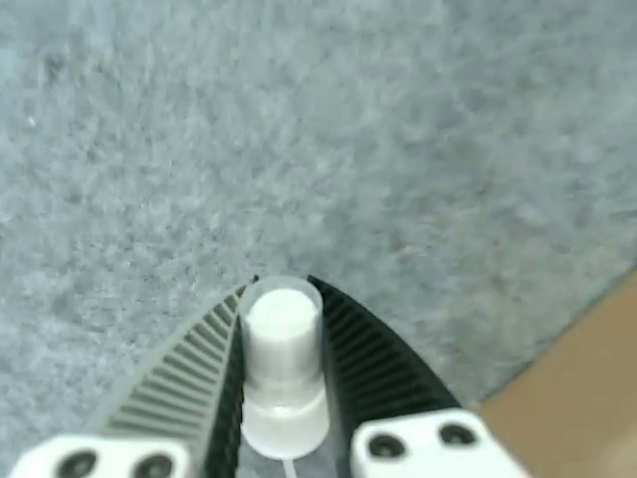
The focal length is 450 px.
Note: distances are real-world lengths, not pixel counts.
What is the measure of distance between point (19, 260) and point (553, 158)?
172 millimetres

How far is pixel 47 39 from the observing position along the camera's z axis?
12.1 cm

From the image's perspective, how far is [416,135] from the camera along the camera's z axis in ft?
0.46

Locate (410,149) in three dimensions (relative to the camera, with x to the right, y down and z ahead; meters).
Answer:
(0.030, -0.029, 0.141)

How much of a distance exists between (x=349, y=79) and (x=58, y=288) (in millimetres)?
111

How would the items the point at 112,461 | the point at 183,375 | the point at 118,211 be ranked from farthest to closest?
the point at 118,211, the point at 183,375, the point at 112,461

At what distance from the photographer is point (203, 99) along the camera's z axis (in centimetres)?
13.0

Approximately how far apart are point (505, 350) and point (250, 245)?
0.10 metres

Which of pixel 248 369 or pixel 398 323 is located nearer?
pixel 248 369

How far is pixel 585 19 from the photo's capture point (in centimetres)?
13.4

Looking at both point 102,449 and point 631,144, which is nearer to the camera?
point 102,449

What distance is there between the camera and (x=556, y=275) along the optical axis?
0.525 feet

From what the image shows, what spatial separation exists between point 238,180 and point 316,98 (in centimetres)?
3.4

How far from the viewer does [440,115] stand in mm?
139

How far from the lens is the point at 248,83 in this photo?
0.427 ft

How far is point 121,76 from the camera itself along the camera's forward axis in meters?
0.13

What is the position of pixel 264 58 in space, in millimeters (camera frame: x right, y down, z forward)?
(-15, -52, 129)

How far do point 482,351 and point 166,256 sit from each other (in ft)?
0.38

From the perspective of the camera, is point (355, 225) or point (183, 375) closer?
point (183, 375)

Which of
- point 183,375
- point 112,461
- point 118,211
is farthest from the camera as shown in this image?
point 118,211

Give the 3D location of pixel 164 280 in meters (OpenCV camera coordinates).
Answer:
(-0.049, 0.012, 0.145)

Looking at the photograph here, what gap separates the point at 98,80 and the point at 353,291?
0.10 metres

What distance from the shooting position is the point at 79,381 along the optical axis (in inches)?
5.97
